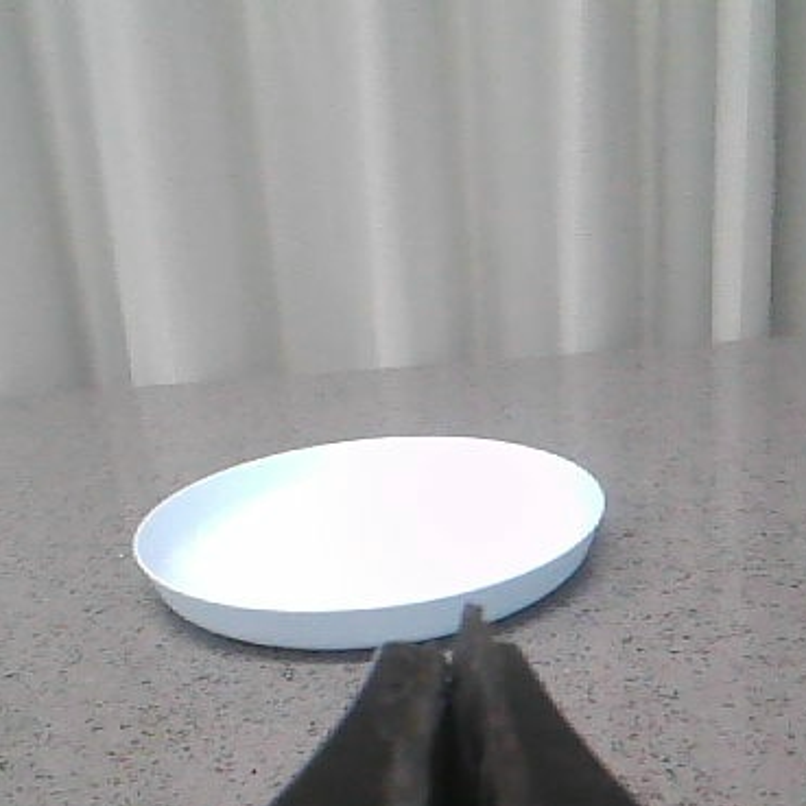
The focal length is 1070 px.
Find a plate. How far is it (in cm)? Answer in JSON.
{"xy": [370, 536], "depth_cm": 45.0}
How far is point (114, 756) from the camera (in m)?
0.308
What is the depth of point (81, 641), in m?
0.379
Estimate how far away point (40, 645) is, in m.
0.377
